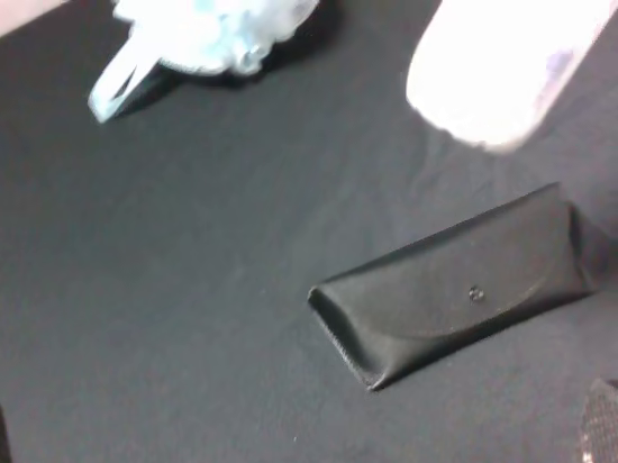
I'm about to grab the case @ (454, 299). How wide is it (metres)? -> 0.070
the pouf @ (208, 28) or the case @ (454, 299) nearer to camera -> case
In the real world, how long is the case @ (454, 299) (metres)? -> 0.181
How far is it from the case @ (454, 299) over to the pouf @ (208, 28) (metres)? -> 0.254
